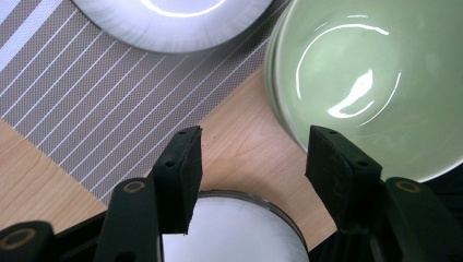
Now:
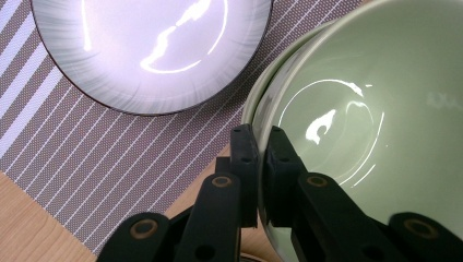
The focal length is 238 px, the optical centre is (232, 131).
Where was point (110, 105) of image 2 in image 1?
[123, 39]
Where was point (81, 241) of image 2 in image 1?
[77, 181]
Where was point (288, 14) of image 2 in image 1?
out of view
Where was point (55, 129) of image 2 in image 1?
[50, 63]
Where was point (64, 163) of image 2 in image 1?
[61, 100]
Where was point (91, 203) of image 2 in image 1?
[89, 143]
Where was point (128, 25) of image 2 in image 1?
out of view
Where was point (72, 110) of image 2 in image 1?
[71, 45]
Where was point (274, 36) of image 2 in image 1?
out of view
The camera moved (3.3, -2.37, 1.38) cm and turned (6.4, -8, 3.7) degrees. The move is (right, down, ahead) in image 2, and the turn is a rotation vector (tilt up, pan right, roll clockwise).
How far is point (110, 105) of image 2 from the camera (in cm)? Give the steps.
Match in image 1: (123, 39)
Lens distortion: small
With the camera's turn undone = (123, 39) rotated by (-6.4, 8, -3.7) degrees = (160, 78)
Shift in x = 160 - 110 = 50 px
Pixels from centre = 160 - 232 = -72 px
Depth = (focal length × move right - pixels from centre × move ahead) / shift = (238 × 3.3 - (-72) × 1.38) / 50 = (785.4 - (-99.36)) / 50 = 884.76 / 50 = 17.7 cm
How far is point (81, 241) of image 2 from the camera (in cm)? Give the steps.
Match in image 1: (77, 181)
Lens distortion: small
With the camera's turn undone = (77, 181) rotated by (-6.4, 8, -3.7) degrees = (121, 213)
Shift in x = 121 - 81 = 40 px
Pixels from centre = 121 - 232 = -111 px
Depth = (focal length × move right - pixels from centre × move ahead) / shift = (238 × 3.3 - (-111) × 1.38) / 40 = (785.4 - (-153.18)) / 40 = 938.58 / 40 = 23.5 cm
